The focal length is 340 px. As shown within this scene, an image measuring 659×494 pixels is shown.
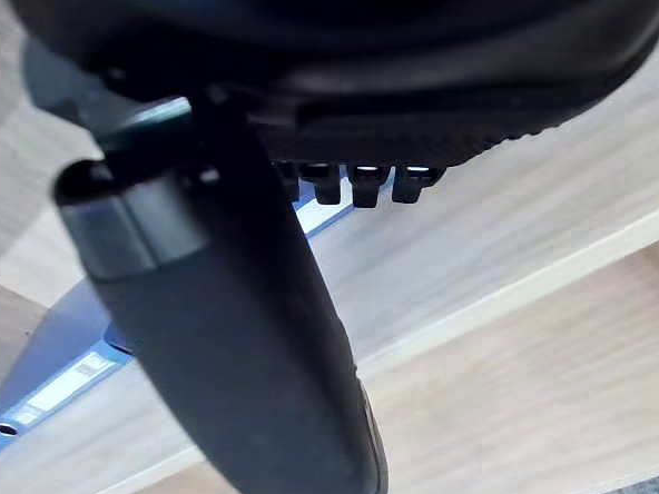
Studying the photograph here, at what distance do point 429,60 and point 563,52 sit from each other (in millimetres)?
17

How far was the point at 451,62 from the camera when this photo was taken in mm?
46

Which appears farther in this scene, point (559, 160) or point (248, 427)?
point (559, 160)

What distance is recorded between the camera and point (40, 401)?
367 millimetres

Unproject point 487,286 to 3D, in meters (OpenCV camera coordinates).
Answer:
(0.070, 0.017, 0.146)

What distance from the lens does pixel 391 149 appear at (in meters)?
0.070

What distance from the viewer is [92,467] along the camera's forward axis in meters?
0.264

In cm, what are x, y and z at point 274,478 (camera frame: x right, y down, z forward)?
(-1.2, 5.1, 7.3)

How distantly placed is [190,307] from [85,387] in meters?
0.403

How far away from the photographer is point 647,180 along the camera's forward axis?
12.6 centimetres

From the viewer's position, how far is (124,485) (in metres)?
0.226

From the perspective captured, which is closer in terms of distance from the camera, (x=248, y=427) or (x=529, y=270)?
(x=248, y=427)

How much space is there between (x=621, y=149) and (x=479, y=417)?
380mm

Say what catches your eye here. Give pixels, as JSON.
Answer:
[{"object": "folder", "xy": [49, 369]}]

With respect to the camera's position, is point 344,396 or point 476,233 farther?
point 476,233

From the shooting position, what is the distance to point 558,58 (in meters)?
0.043

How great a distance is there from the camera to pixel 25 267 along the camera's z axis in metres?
0.530

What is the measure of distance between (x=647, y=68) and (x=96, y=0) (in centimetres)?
21.8
